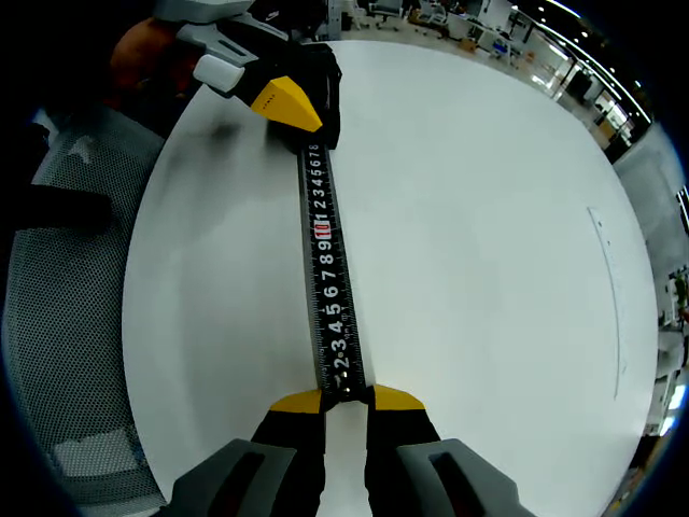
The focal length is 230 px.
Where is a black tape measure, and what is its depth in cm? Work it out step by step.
Pixel: (328, 288)
Opposite edges: (305, 278), (347, 272)
Size in the image = sqrt((347 - 305)^2 + (278 - 272)^2) = 42 px
True size ≈ 2.3 cm
Depth = focal length * true size / size in the image = 230 * 2.3 / 42 = 12.6 cm
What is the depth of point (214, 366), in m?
0.125
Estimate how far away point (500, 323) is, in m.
0.136
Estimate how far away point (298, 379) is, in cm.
12.5
